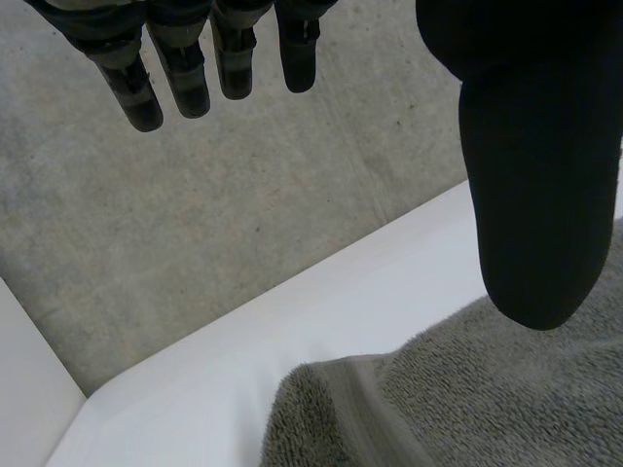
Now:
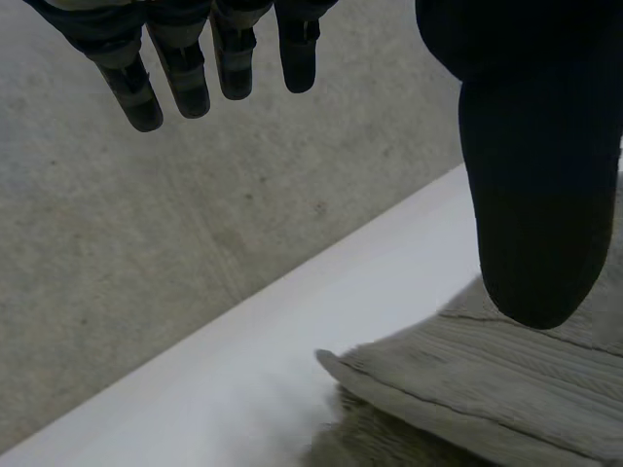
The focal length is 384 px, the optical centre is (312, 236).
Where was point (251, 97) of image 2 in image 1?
[405, 22]
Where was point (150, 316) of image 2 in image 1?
[309, 230]
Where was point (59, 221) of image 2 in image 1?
[240, 140]
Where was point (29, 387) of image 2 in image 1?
[218, 279]
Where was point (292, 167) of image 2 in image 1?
[440, 95]
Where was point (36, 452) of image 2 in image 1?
[233, 326]
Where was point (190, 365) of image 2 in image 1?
[353, 270]
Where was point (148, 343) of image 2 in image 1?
[307, 253]
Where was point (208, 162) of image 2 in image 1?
[363, 89]
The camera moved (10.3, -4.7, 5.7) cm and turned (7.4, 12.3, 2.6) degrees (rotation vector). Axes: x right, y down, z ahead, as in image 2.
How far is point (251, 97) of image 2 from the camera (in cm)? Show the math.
Same point in image 1: (405, 22)
Lens distortion: small
Corrected for the turn = (405, 22) rotated by (-7.4, -12.3, -2.6) degrees = (310, 85)
Parallax in x = 310 - 251 = 59 px
Pixels from centre = 310 - 312 = -2 px
Depth = (focal length * move right - pixels from centre * move ahead) / parallax = (384 * 10.3 - (-2) * 5.7) / 59 = (3955.2 - (-11.4)) / 59 = 3966.6 / 59 = 67.2 cm
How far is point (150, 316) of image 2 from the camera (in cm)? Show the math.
Same point in image 1: (309, 230)
Lens distortion: small
Corrected for the turn = (309, 230) rotated by (-7.4, -12.3, -2.6) degrees = (226, 283)
Parallax in x = 226 - 150 = 76 px
Pixels from centre = 226 - 312 = -86 px
Depth = (focal length * move right - pixels from centre * move ahead) / parallax = (384 * 10.3 - (-86) * 5.7) / 76 = (3955.2 - (-490.2)) / 76 = 4445.4 / 76 = 58.5 cm
